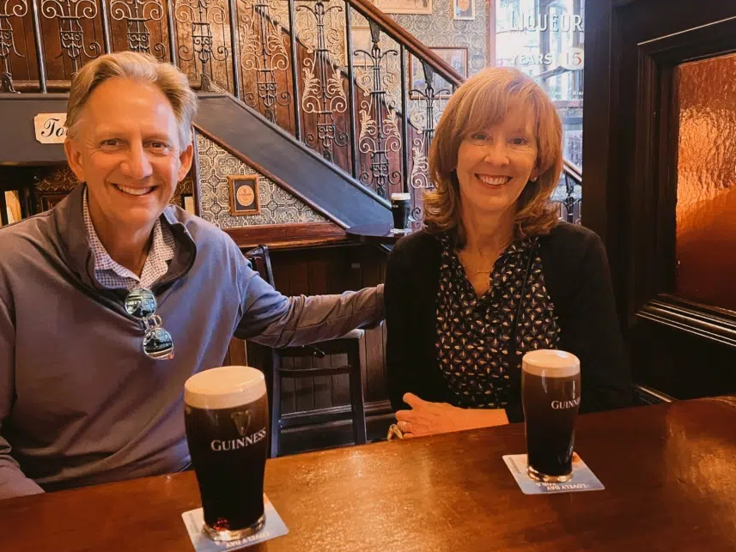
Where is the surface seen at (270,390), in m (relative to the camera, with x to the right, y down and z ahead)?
(-0.44, 0.52, 2.81)

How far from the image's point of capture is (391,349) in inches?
61.5

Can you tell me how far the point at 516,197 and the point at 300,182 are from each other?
2.34 meters

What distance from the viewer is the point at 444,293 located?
150cm

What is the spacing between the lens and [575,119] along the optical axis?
6585 millimetres

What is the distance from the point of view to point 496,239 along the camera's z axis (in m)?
1.56

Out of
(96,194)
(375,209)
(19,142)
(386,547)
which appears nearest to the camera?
(386,547)

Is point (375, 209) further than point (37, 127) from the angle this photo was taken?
Yes

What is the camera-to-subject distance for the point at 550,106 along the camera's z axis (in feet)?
4.70

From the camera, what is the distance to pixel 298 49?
18.5 ft

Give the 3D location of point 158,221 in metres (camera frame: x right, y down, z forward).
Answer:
(-0.50, -0.13, 1.47)

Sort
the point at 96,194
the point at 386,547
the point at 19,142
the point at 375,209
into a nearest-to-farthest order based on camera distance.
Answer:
the point at 386,547, the point at 96,194, the point at 19,142, the point at 375,209

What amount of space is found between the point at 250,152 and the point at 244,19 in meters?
2.37

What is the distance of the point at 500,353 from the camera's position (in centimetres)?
141

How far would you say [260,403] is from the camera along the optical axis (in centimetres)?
77

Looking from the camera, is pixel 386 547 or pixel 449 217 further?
pixel 449 217

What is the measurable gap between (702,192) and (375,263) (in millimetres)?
2428

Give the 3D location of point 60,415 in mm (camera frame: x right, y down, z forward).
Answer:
(-646, 294, 1300)

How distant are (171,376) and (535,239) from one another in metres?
0.90

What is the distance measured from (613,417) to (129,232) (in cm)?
107

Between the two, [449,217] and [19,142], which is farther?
[19,142]

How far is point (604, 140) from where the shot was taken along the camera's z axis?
1.62 metres

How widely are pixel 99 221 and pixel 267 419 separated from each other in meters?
0.83
